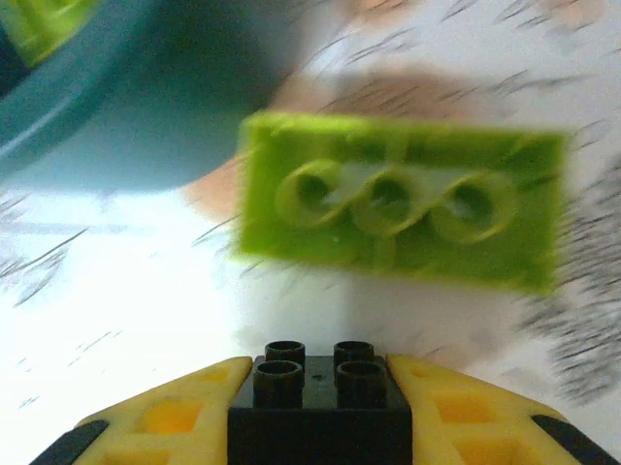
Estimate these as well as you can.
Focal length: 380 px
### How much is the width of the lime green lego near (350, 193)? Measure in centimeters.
3.1 centimeters

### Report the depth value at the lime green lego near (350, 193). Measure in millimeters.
79 millimeters

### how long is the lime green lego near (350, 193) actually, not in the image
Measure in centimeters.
6.3 centimeters

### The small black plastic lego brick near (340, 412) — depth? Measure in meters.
0.065 meters

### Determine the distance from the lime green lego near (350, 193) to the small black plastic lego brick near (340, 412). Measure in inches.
1.6 inches

